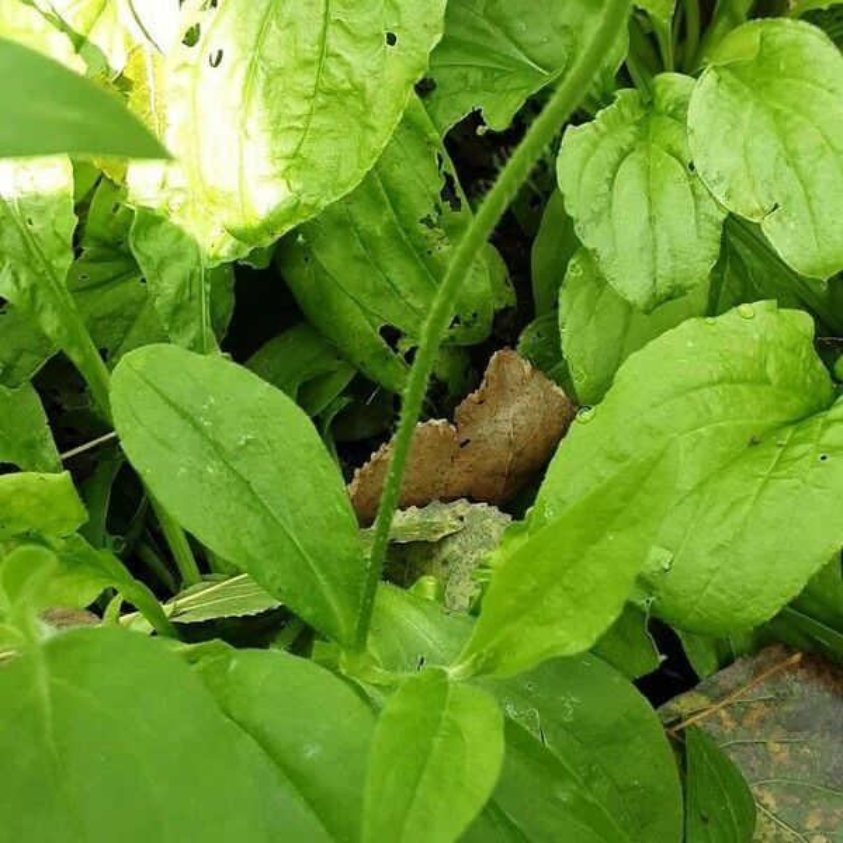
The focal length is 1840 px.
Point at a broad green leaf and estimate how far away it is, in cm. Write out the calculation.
Position in the image: (242, 478)
Edges: (132, 351), (357, 607)
Span in pixels = √((357 − 132)² + (607 − 351)²) = 341 px
Physical span ≈ 6.6 cm
Depth = focal length × physical span / span in pixels = 1840 × 6.6 / 341 = 35.6 cm
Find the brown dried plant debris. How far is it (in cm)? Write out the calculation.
Position in the image: (475, 443)
Edges: (354, 510), (562, 392)
Span in pixels = √((562 − 354)² + (510 − 392)²) = 239 px
Physical span ≈ 5.8 cm
Depth = focal length × physical span / span in pixels = 1840 × 5.8 / 239 = 44.7 cm
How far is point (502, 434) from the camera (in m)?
0.44
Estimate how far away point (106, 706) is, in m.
0.30
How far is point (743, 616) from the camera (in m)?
0.37
